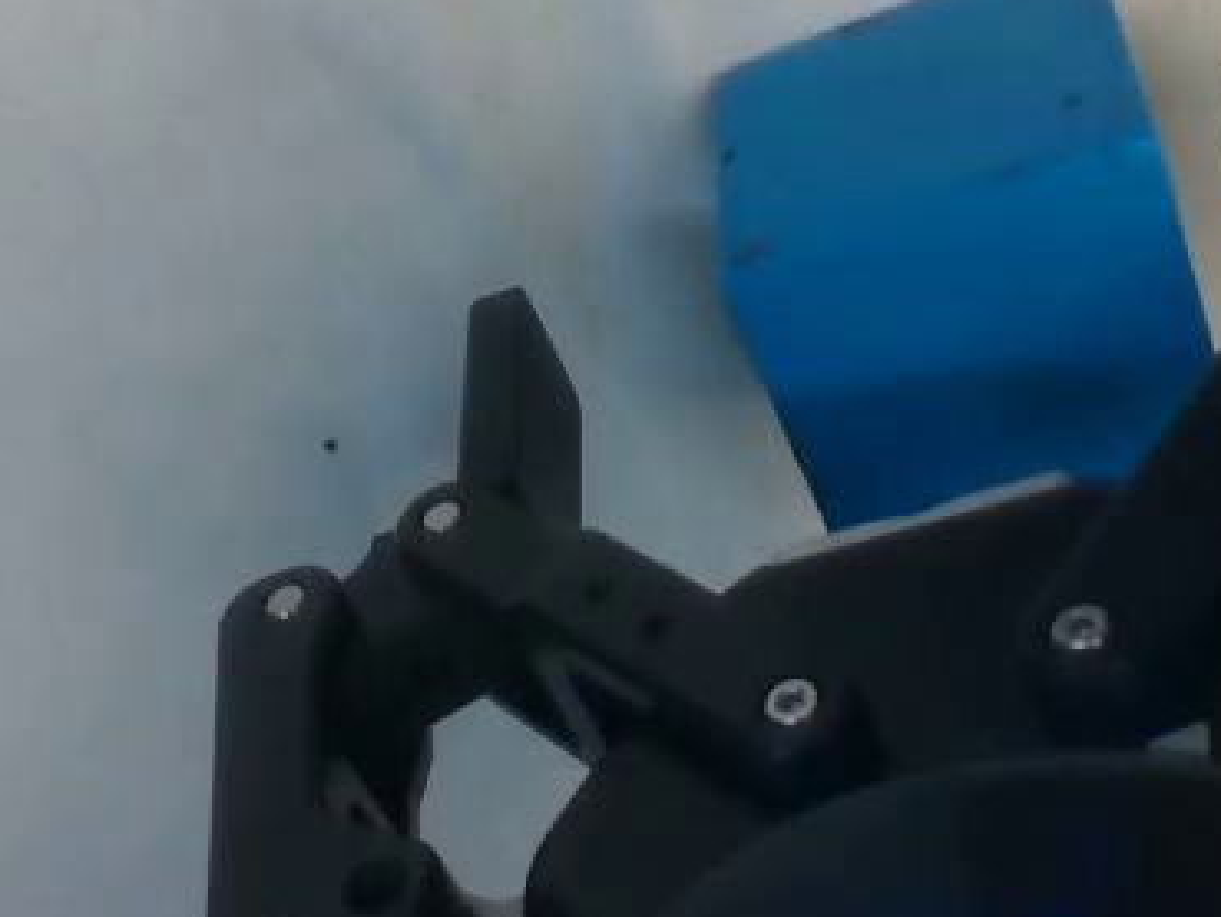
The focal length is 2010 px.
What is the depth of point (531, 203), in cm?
27.8
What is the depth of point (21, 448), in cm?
30.9
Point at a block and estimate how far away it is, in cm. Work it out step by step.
Position in the image: (957, 289)
Edges: (738, 324), (1170, 186)
Span in pixels = sqrt((1170 - 738)^2 + (324 - 186)^2) = 454 px
Physical span ≈ 4.9 cm
Depth = focal length * physical span / span in pixels = 2010 * 4.9 / 454 = 21.7 cm
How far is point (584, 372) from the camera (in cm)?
29.5
